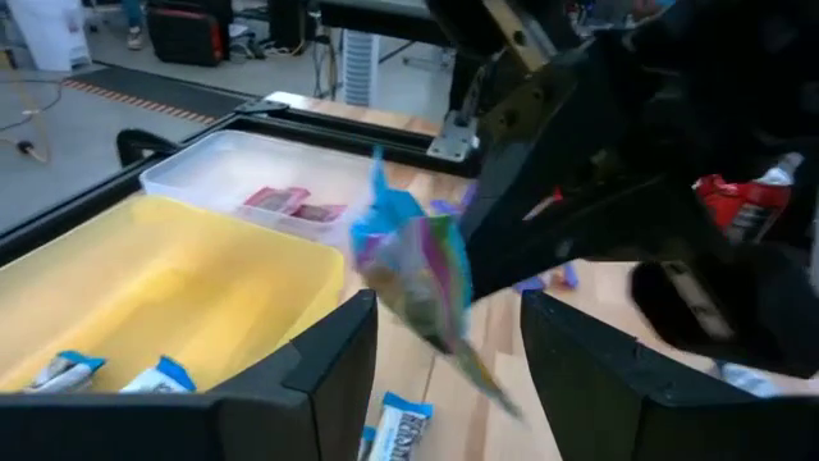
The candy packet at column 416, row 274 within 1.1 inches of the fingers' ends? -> yes
